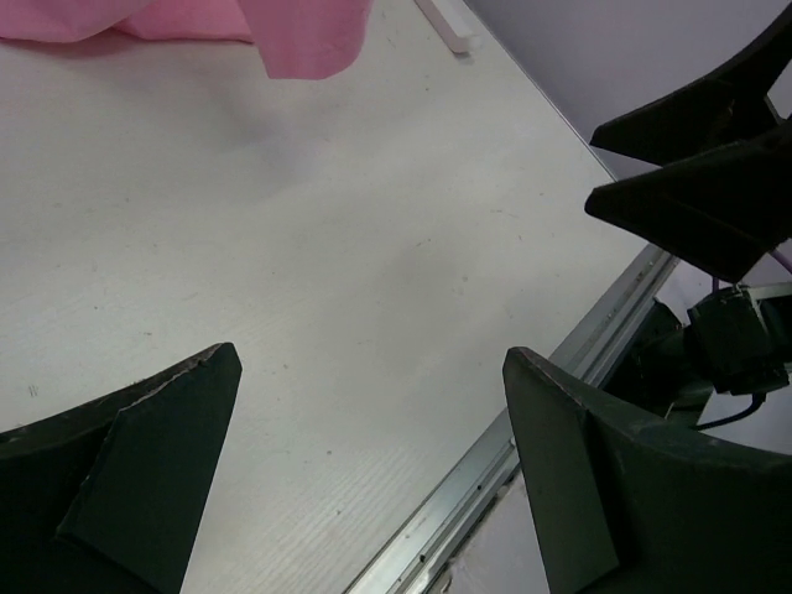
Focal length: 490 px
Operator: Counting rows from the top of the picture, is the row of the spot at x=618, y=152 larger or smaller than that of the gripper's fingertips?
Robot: Smaller.
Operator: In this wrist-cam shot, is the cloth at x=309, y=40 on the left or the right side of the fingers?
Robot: Left.
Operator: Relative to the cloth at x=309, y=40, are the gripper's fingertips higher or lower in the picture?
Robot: Lower.
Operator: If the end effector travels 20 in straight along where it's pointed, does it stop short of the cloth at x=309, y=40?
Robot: Nope.
